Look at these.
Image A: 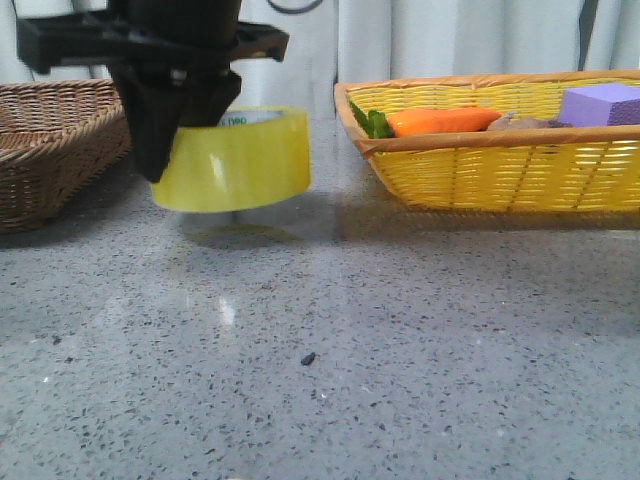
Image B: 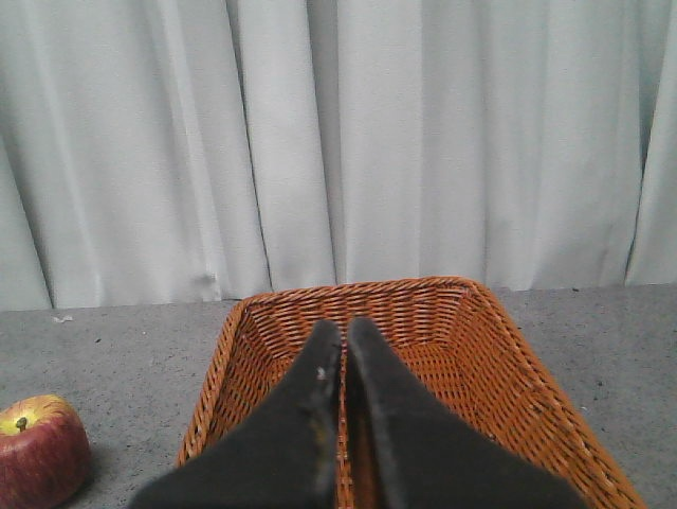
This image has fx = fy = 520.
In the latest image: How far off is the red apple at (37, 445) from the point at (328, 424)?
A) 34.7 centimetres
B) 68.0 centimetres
A
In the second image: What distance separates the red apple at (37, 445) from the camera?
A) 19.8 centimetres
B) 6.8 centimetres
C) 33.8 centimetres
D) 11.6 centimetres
C
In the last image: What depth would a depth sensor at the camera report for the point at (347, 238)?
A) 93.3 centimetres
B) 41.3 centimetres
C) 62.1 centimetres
C
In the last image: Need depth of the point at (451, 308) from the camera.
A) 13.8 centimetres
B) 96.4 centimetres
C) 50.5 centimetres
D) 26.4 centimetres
C
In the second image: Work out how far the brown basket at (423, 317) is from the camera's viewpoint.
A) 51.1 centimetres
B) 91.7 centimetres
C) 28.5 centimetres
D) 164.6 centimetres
A
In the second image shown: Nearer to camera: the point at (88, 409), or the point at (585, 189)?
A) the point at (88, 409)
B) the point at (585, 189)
A
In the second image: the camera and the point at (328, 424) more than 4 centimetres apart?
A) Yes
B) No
A
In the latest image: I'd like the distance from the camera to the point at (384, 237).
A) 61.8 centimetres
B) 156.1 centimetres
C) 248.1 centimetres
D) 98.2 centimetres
A
